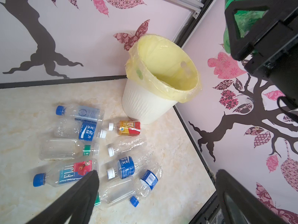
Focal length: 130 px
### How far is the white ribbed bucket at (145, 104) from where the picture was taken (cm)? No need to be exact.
Roughly 49 centimetres.

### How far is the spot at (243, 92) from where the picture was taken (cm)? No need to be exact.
Roughly 51 centimetres.

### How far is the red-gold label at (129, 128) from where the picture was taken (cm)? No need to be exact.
Roughly 54 centimetres.

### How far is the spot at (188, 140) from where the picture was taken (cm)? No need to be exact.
Roughly 71 centimetres.

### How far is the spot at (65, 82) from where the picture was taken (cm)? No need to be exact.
Roughly 58 centimetres.

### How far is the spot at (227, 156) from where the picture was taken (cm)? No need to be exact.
Roughly 63 centimetres.

